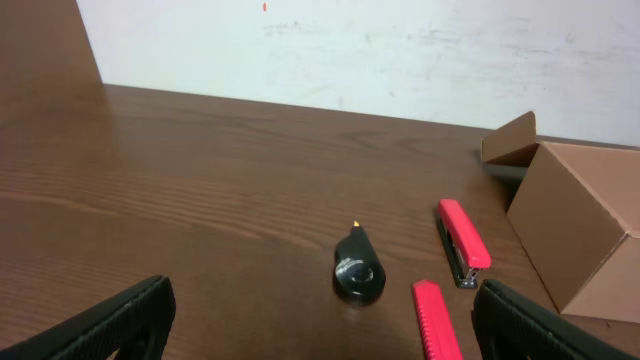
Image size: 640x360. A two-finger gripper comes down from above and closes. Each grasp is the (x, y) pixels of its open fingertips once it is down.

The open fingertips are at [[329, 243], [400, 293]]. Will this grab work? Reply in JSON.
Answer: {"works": true}

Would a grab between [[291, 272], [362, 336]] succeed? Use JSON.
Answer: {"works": false, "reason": "misses"}

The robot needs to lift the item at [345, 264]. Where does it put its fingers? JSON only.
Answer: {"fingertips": [[321, 261], [381, 254]]}

